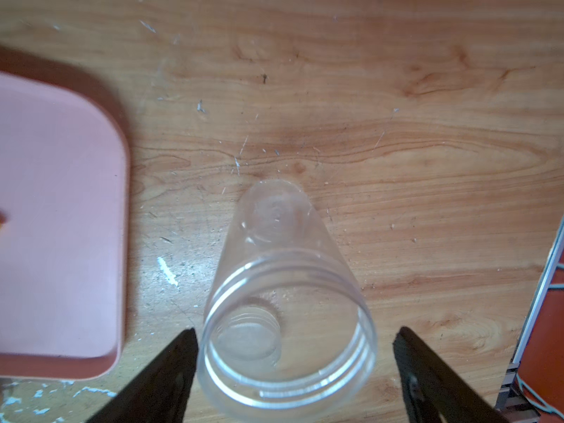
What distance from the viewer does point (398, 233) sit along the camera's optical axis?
0.210m

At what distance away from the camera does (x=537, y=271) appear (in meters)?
0.240

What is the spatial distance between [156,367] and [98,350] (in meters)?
0.205

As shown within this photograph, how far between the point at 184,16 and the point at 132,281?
18.7cm

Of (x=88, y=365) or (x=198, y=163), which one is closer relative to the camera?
(x=198, y=163)

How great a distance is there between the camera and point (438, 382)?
2.72 inches

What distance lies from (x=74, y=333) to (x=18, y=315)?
0.135ft

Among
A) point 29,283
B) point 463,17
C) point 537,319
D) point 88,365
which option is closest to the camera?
point 463,17

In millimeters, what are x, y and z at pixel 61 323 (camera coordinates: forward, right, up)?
(212, -183, -87)

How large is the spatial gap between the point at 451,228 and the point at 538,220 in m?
0.095

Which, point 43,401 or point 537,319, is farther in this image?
point 537,319

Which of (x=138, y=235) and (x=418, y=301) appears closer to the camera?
(x=138, y=235)

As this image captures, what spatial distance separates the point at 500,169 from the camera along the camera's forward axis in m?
0.196

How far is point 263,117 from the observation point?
0.557 feet

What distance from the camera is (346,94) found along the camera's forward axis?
16.8cm

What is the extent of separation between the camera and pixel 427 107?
0.174 meters

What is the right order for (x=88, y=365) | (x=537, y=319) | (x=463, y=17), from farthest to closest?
(x=537, y=319) > (x=88, y=365) > (x=463, y=17)

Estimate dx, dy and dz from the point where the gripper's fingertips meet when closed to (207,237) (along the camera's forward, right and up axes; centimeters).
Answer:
(10.2, -6.7, 2.9)

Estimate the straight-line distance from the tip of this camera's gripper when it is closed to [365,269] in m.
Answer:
0.144

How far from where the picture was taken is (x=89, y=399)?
246mm

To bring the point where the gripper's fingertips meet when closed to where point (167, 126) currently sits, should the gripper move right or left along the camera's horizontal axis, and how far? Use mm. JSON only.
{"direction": "left", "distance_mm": 85}

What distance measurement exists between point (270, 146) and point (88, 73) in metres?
0.120

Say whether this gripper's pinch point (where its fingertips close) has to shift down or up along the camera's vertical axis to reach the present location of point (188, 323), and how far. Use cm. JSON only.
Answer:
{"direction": "down", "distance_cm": 4.7}

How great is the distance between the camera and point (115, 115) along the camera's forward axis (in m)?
0.164

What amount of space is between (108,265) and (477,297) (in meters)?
0.355

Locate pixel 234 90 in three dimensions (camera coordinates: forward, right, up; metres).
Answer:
(0.163, -0.032, 0.077)

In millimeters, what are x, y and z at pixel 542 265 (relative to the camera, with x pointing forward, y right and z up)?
(237, 280, -54)
